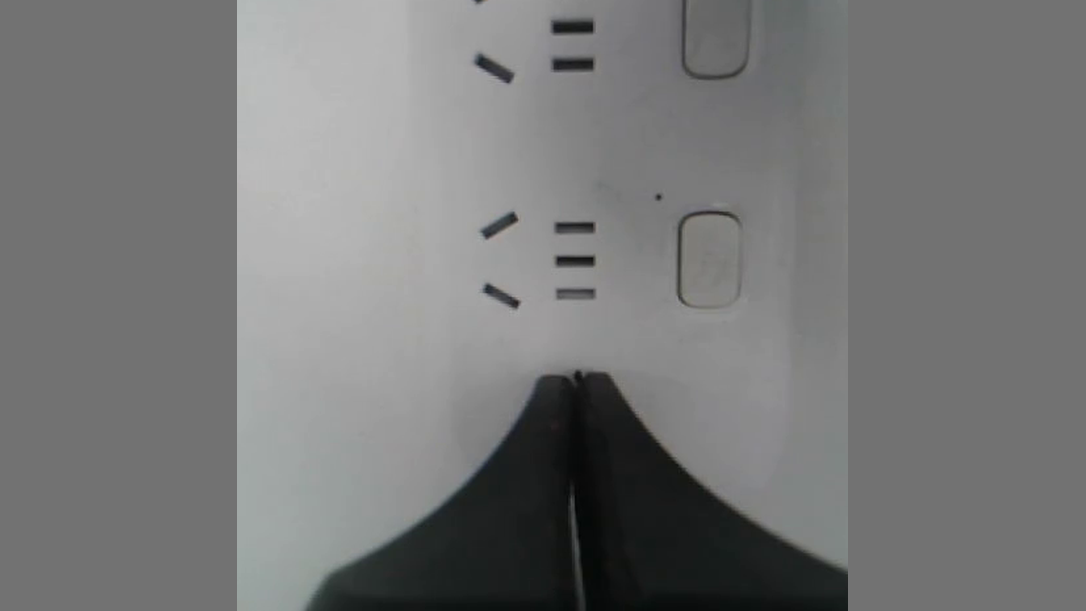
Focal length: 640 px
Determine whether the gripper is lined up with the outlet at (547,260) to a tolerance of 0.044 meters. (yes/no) yes
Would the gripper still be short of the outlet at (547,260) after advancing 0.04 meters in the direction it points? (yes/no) no
